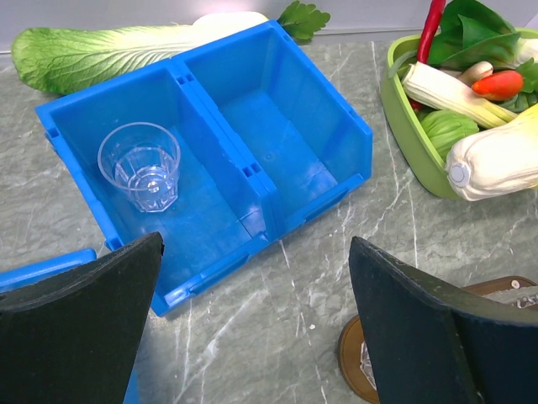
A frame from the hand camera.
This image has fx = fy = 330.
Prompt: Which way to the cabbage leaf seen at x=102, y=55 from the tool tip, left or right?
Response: left

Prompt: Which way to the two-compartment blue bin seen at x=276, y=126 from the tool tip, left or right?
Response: right

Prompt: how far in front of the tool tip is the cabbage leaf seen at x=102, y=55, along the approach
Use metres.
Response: 0.328

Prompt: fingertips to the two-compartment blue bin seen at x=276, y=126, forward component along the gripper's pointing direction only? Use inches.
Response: 12.9

